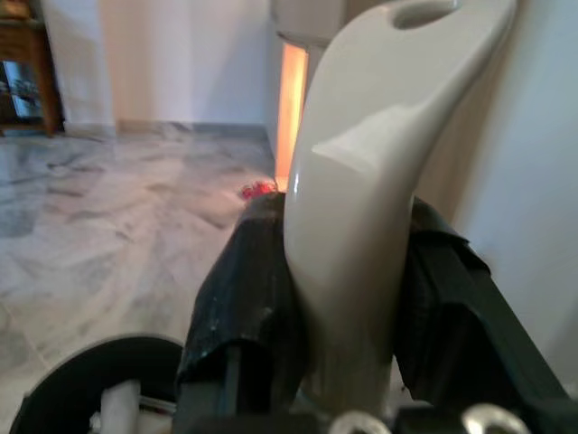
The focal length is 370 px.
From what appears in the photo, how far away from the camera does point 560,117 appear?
801 mm

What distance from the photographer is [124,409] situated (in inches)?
26.86

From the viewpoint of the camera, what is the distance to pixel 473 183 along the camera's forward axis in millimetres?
1031

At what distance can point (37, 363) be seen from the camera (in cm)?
91.3

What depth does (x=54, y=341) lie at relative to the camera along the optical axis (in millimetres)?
976

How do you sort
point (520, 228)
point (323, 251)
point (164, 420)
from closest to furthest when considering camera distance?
1. point (323, 251)
2. point (164, 420)
3. point (520, 228)

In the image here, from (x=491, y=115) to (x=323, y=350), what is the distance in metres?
1.065

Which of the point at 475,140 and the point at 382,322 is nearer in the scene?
the point at 382,322

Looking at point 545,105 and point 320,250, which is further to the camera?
point 545,105

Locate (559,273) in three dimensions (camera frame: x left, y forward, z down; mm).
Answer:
(-593, 801, 134)

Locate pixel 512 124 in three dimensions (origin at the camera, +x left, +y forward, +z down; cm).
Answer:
(-55.2, 90.2, -21.7)

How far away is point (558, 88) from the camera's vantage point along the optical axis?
0.806m

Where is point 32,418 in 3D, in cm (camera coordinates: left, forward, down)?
(39.6, 56.5, 31.7)

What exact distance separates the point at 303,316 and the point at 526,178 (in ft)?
3.216

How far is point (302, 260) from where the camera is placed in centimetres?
6.1

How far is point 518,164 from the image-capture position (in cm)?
88.3

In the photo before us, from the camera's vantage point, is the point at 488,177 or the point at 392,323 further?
the point at 488,177

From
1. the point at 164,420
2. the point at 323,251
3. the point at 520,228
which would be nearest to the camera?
the point at 323,251

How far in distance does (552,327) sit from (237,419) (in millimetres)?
976

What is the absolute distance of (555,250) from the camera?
2.643 ft

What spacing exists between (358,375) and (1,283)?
1456 millimetres

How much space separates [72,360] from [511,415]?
2.398ft

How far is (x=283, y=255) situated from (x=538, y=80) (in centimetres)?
102.1
